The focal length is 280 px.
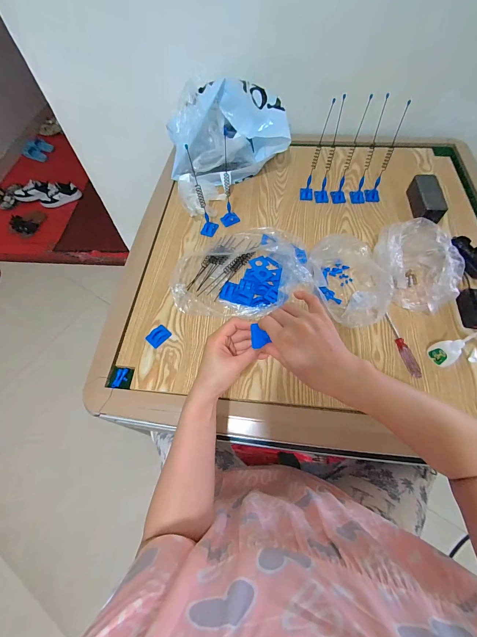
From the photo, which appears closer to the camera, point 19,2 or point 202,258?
point 202,258

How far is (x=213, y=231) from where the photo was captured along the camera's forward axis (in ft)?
2.315

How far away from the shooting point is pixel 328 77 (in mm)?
998

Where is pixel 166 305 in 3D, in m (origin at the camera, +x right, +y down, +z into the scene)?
(-0.158, -0.028, 0.611)

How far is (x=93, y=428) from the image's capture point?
120.1cm

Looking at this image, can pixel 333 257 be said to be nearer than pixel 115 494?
Yes

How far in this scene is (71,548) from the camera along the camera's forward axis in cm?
110.4

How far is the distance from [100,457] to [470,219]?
149.8 centimetres

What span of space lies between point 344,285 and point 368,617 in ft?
1.713

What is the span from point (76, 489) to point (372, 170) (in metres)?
1.581

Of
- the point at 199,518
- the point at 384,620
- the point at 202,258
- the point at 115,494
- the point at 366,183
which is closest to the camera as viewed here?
the point at 384,620

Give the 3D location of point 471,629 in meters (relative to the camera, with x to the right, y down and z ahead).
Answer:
(0.177, 0.237, 0.211)

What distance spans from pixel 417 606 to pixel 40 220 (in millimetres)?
2605

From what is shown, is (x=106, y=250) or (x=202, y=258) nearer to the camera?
(x=202, y=258)

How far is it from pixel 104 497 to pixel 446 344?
130.4 centimetres

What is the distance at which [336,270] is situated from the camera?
640 mm

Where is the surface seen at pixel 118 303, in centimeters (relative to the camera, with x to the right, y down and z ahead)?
(-27.4, -3.5, 63.1)

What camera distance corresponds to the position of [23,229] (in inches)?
79.82

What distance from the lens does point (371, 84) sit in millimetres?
949

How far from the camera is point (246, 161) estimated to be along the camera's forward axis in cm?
79.6

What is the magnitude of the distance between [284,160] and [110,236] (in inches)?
55.63

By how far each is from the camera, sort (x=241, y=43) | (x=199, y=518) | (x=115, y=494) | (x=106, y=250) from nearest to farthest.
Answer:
(x=199, y=518)
(x=241, y=43)
(x=115, y=494)
(x=106, y=250)

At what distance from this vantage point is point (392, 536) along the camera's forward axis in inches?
13.83
